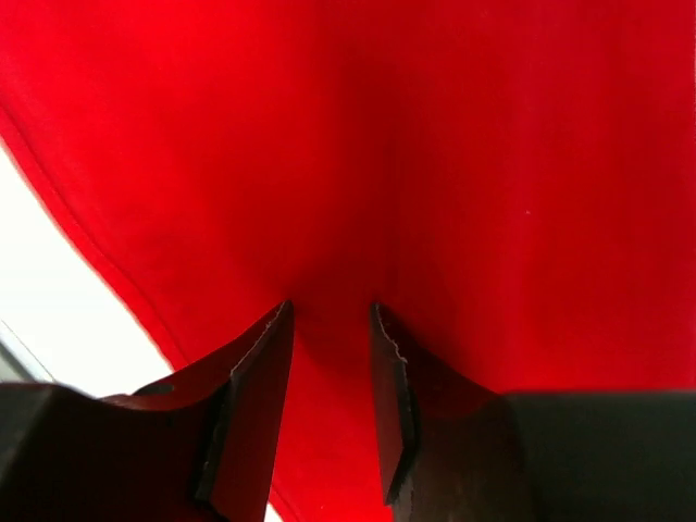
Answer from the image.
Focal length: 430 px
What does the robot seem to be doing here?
Handling a piece of fabric

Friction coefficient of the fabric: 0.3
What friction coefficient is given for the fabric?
0.3

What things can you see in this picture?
A red cloth, a pale surface and the two dark jaws of a gripper.

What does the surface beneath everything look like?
It looks like a plain white or very pale surface, visible mostly on the left.

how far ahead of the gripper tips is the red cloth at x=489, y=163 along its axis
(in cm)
The red cloth at x=489, y=163 is 1.1 cm ahead.

